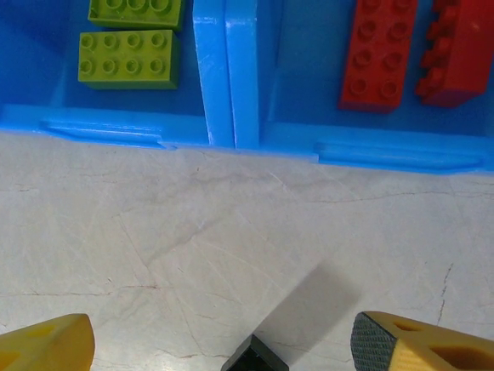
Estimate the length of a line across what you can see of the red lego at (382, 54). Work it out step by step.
True span ≈ 3.1 cm
Opposite edges: (349, 49), (407, 59)
Span in pixels = √((407 - 349)² + (59 - 49)²) = 59 px
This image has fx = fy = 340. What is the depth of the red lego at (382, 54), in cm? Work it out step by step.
Depth = focal length · true span / span in pixels = 340 · 3.1 / 59 = 17.9 cm
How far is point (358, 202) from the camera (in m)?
0.211
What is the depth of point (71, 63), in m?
0.239
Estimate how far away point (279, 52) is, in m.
0.212
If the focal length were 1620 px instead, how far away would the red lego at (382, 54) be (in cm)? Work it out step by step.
Depth = focal length · true span / span in pixels = 1620 · 3.1 / 59 = 85.1 cm
